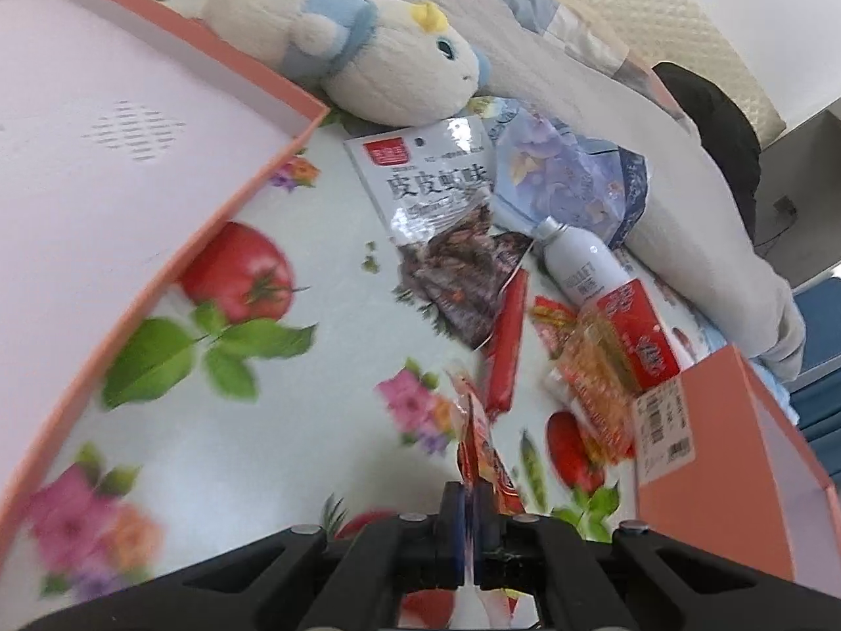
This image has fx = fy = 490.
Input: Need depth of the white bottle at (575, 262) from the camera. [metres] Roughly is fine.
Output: 0.42 m, roughly.
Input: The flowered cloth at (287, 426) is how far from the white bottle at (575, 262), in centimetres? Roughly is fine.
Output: 30 cm or so.
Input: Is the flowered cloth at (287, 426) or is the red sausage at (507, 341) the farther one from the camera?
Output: I'd go with the red sausage.
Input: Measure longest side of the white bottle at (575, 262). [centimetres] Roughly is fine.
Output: 9 cm end to end.
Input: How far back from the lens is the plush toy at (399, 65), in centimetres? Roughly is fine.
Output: 30 cm or so.
